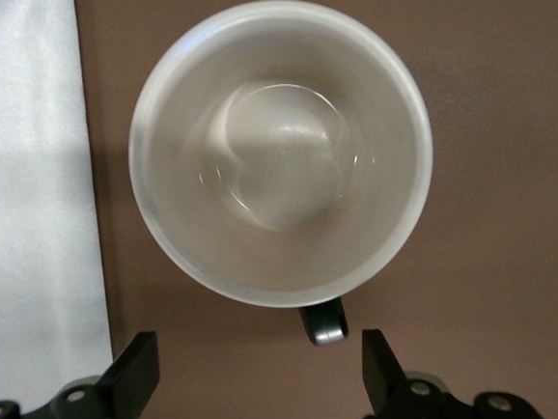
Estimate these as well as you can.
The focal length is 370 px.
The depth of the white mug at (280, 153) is 193 mm.
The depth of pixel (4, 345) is 216 mm.
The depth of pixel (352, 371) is 213 mm.
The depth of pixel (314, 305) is 185 mm.
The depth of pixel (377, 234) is 158 mm.
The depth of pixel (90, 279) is 211 mm.
